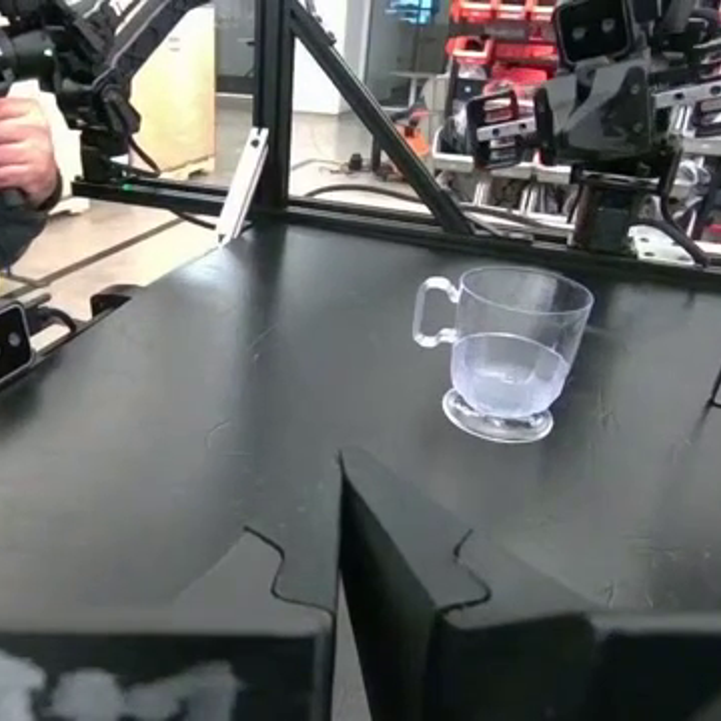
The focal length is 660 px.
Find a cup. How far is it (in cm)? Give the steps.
Position in the image: (519, 383)
Edges: (462, 426), (515, 267)
Size in the image = √((515 - 462)² + (426 - 267)²) = 168 px
Actual size ≈ 10.1 cm
Distance from the camera = focal length × actual size / size in the image = 660 × 10.1 / 168 = 39.7 cm
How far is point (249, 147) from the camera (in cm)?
70.0
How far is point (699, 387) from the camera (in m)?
0.439
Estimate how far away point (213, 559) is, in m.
0.292
